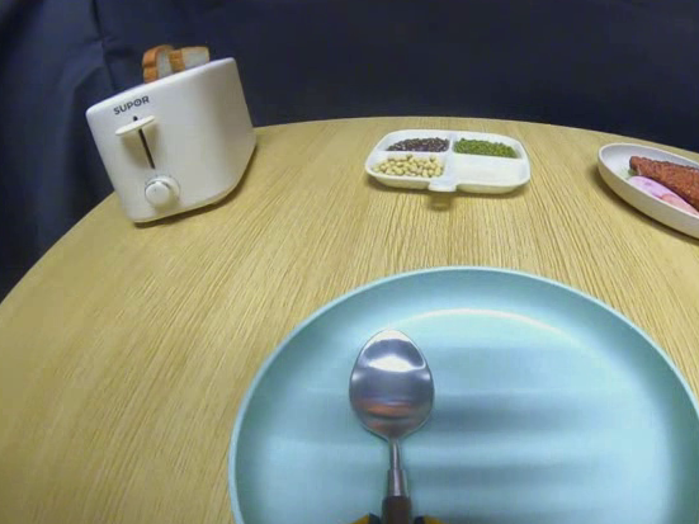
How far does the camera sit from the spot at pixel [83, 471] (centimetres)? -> 16 cm, roughly.
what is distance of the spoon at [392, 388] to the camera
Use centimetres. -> Maybe 17 cm.
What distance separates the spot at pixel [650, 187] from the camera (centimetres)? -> It's about 32 cm away.
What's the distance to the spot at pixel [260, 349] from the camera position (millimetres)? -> The depth is 227 mm.
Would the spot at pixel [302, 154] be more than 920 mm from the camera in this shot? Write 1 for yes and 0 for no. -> 0
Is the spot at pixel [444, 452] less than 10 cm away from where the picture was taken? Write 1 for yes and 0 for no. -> 0
